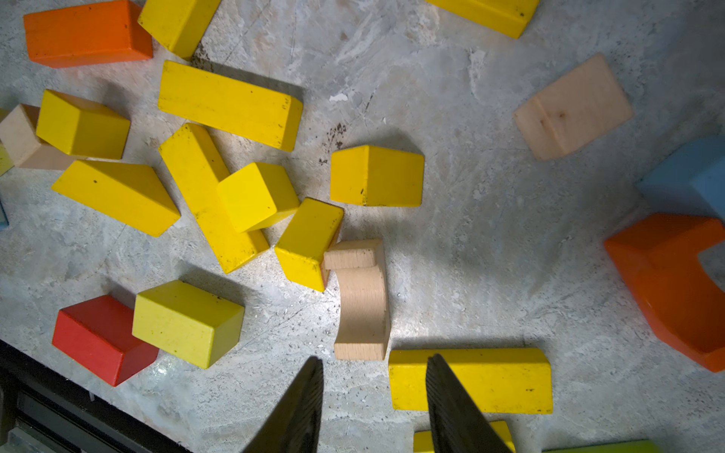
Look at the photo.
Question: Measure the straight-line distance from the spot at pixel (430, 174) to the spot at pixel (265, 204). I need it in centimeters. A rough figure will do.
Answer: 10 cm.

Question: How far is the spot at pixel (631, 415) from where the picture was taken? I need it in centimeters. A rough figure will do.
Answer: 15 cm.

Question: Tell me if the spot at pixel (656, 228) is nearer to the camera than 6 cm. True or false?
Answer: False.

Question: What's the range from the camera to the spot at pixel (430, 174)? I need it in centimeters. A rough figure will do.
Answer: 15 cm.

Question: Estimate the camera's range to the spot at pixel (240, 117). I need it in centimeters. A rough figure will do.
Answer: 15 cm.

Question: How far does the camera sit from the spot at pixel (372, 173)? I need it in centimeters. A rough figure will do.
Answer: 13 cm.

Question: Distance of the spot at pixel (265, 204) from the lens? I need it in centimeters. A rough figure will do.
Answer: 14 cm.

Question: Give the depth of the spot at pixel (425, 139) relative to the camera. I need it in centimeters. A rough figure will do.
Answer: 15 cm.

